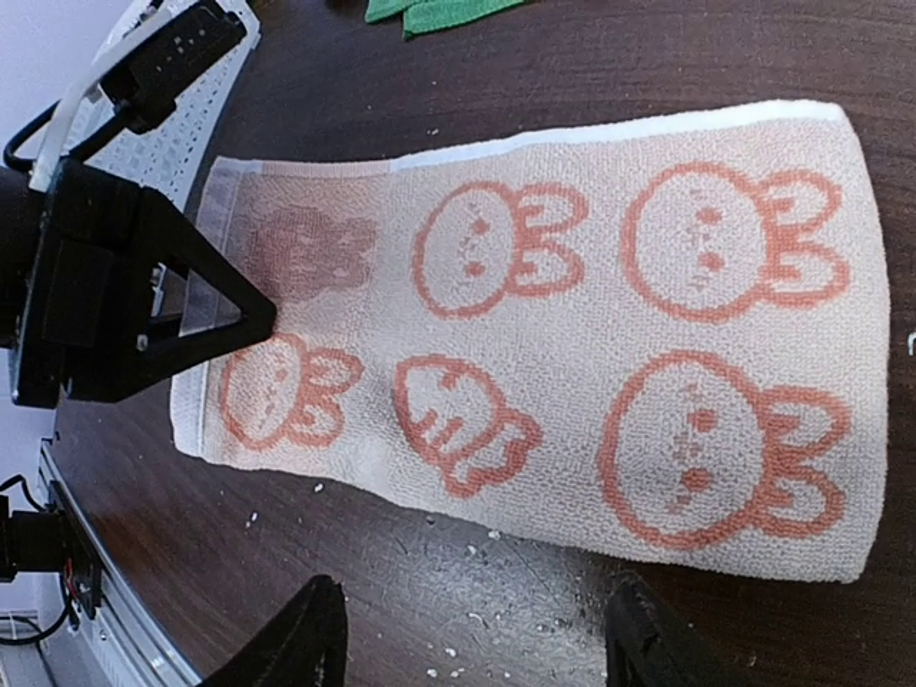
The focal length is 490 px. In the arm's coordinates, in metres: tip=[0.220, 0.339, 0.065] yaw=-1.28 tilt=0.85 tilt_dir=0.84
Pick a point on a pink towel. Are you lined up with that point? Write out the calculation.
Pink towel: pixel (603, 339)
Spot straight below the gripper: (563, 560)
Gap right in the image ≈ 0.021 m
Gap up in the image ≈ 0.063 m
Image right, in the arm's axes = (cos(yaw), sin(yaw)) = (cos(-1.28), sin(-1.28)) = (0.287, -0.958)
Image up, in the arm's axes = (-sin(yaw), cos(yaw)) = (0.958, 0.287)
Move = gap right · image right + gap up · image up = 0.021 · (0.287, -0.958) + 0.063 · (0.958, 0.287) = (0.066, -0.002) m
New position = tip + move = (0.220, 0.339) + (0.066, -0.002) = (0.286, 0.337) m
Length of the move = √(0.066² + (-0.002)²) = 0.066 m
Lined up (within 0.02 m)? 0.066 ≥ 0.02, so no
